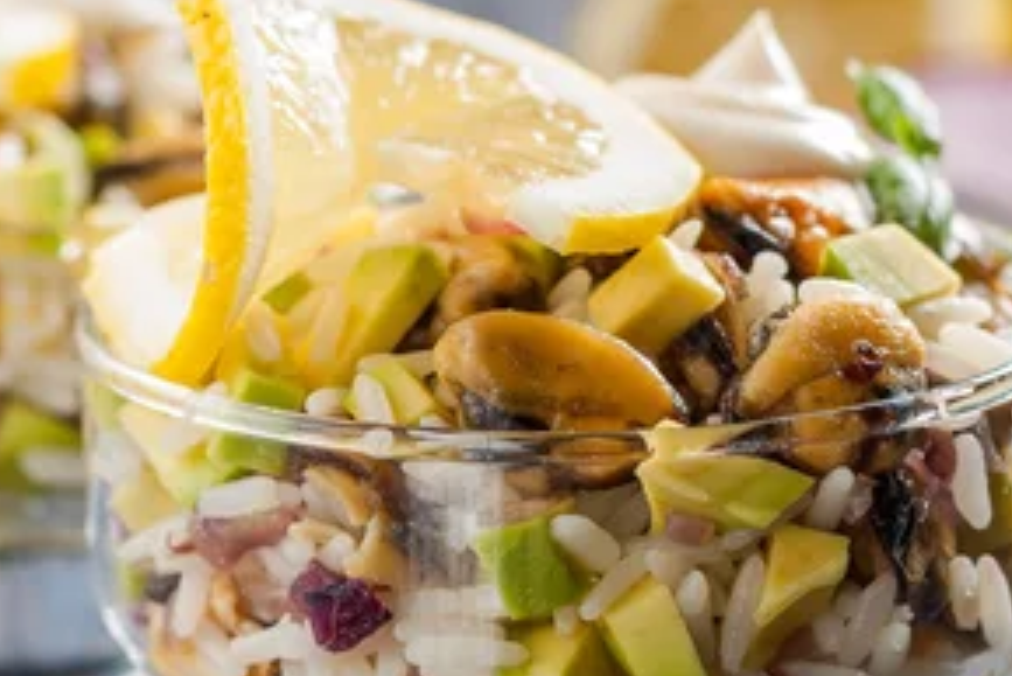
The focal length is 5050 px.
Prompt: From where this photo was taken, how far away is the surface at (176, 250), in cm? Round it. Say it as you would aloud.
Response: Fifty centimetres.

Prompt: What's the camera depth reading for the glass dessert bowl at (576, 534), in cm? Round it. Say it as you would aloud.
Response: Forty-six centimetres.

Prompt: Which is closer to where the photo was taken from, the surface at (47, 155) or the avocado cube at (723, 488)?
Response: The avocado cube at (723, 488).

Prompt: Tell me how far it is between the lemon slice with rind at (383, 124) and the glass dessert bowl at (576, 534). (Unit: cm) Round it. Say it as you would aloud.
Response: Five centimetres.

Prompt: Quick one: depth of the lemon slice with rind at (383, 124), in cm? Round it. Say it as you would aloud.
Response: Forty-nine centimetres.

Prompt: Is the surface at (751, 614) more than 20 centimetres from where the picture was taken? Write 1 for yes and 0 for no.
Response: 1

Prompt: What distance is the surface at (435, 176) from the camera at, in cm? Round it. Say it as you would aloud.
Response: Forty-nine centimetres.

